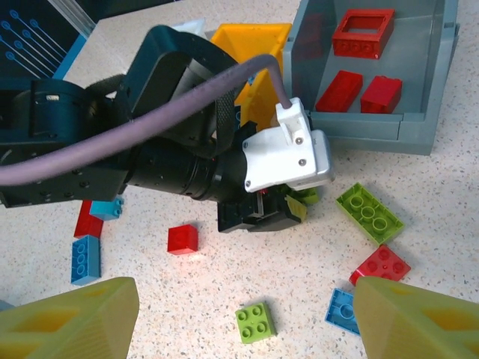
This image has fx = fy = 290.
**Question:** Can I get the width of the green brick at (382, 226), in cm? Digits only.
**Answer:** 3.2

